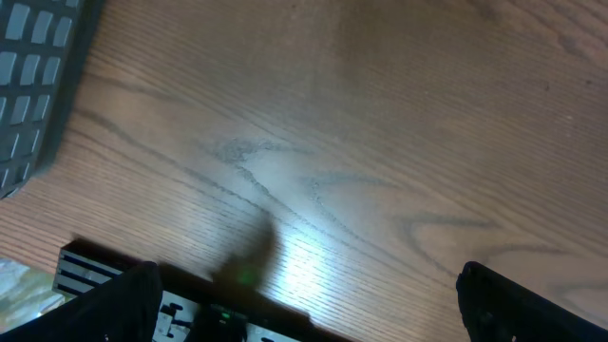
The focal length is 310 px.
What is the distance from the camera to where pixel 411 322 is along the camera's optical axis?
366 millimetres

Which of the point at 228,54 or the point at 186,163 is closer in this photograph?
the point at 228,54

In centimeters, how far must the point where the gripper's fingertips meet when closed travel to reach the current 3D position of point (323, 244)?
26.0

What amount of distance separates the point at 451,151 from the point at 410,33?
0.126 m

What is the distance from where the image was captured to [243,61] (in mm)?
311

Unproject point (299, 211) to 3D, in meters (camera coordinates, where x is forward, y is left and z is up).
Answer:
(0.342, 0.007, -0.044)

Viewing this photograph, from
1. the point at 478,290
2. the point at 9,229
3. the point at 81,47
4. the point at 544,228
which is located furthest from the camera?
the point at 9,229

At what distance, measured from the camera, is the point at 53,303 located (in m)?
0.385

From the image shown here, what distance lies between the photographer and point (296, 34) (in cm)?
30.3

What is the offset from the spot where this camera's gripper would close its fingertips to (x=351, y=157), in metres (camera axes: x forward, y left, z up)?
(0.231, -0.050, 0.049)

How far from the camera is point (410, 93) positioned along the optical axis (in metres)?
0.310

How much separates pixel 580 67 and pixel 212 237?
41.9cm

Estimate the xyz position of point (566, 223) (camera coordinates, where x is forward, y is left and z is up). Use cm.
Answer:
(33.1, -28.3, -5.6)

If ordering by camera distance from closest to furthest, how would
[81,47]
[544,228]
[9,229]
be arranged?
[81,47] < [544,228] < [9,229]

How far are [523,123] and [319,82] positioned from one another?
0.695ft

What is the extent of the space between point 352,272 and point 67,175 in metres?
0.344

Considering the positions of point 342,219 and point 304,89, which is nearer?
point 304,89

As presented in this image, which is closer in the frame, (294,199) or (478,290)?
(478,290)

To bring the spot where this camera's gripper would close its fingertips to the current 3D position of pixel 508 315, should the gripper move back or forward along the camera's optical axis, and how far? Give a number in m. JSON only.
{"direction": "back", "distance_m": 0.027}

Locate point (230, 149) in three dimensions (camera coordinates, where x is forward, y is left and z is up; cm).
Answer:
(33.1, 8.1, 2.4)

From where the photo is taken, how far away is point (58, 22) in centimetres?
25.5

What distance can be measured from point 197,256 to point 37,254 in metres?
0.199

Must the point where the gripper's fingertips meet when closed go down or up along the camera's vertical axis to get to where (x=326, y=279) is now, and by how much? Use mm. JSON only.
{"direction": "down", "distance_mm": 92}

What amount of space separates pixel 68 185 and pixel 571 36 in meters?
0.547

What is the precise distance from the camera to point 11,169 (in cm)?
28.7

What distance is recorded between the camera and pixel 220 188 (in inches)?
13.44

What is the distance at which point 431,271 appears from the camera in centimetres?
35.0
